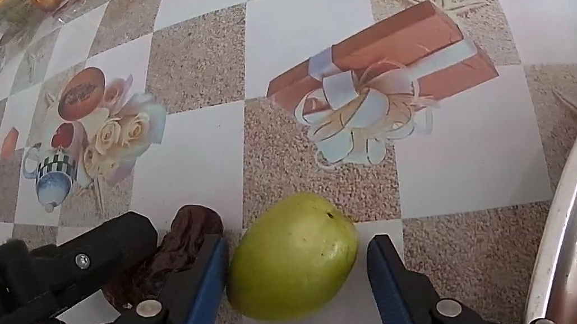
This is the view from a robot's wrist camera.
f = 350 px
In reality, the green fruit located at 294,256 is 1.5 in wide.
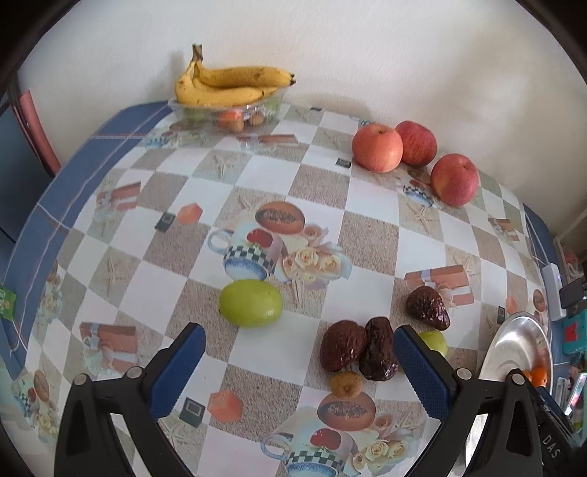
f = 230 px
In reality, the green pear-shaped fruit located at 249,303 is 2.0 in wide.
